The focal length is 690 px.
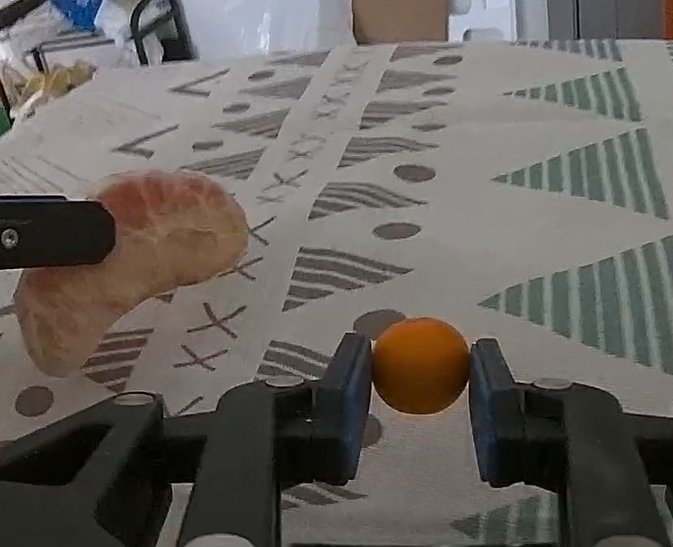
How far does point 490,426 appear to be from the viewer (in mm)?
97

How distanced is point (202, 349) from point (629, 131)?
0.716 ft

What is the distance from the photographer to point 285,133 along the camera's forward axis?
380 mm

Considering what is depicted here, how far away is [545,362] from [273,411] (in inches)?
5.60

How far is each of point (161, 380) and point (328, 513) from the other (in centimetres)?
8.4

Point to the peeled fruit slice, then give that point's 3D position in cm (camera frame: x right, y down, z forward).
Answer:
[135, 279], at (-6.3, 0.3, 21.2)

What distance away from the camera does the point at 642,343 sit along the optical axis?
0.682ft

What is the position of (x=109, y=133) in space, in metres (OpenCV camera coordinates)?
(-0.151, -0.088, 0.435)

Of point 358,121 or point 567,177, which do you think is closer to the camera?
point 567,177

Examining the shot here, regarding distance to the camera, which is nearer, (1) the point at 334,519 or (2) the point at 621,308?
(1) the point at 334,519

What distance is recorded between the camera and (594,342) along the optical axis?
8.42 inches

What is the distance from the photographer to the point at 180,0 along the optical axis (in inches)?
71.51

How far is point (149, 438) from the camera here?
0.087m

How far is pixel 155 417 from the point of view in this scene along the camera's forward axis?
0.090m

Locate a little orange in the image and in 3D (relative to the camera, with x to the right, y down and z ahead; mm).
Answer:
(422,365), at (16, 17, 129)

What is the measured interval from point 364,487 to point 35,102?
187.3 cm

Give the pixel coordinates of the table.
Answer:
[593, 167]

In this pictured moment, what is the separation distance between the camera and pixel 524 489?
18.1 centimetres

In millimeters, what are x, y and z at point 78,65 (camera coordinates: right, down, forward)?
(-765, -578, 1871)

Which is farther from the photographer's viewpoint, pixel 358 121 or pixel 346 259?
pixel 358 121
